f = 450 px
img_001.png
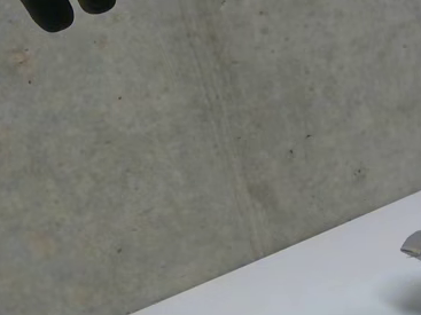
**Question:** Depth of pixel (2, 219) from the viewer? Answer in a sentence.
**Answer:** The distance between the lens and pixel (2, 219) is 63.9 cm.

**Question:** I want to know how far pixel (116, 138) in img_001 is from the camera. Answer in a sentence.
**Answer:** From the lens, pixel (116, 138) in img_001 is about 66.4 cm away.

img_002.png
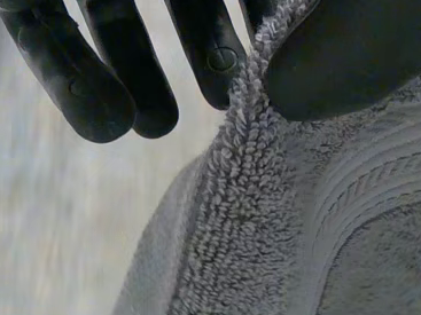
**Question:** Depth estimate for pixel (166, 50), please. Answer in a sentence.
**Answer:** Pixel (166, 50) has a depth from the camera of 55.7 cm.

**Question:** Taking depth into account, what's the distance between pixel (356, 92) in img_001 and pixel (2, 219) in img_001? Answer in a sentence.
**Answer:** Pixel (2, 219) in img_001 lies at a distance from pixel (356, 92) in img_001 of about 58.2 cm.

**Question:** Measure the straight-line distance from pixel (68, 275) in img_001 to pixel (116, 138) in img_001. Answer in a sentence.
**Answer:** Measured point to point, pixel (68, 275) in img_001 and pixel (116, 138) in img_001 are 21.3 cm apart.

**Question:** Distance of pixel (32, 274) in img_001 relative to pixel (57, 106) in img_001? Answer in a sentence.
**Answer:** The straight-line distance between pixel (57, 106) in img_001 and pixel (32, 274) in img_001 is 24.2 cm.

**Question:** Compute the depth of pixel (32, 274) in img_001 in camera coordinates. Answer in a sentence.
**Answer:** Seen from the camera, pixel (32, 274) in img_001 lies at a depth of 65.8 cm.

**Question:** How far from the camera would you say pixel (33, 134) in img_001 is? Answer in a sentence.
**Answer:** From the lens, pixel (33, 134) in img_001 is about 63.5 cm away.

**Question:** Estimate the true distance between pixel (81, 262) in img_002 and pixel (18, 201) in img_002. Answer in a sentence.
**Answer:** Going straight from pixel (81, 262) in img_002 to pixel (18, 201) in img_002 covers 10.1 cm.

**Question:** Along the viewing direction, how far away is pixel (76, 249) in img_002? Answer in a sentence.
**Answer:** The picture puts pixel (76, 249) in img_002 at a depth of 52.3 cm.

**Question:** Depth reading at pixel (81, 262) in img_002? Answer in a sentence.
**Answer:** The camera sees pixel (81, 262) in img_002 at a depth of 52.1 cm.

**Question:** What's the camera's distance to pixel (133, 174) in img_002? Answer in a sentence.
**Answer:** Along the camera's viewing axis, pixel (133, 174) in img_002 is 53.6 cm out.

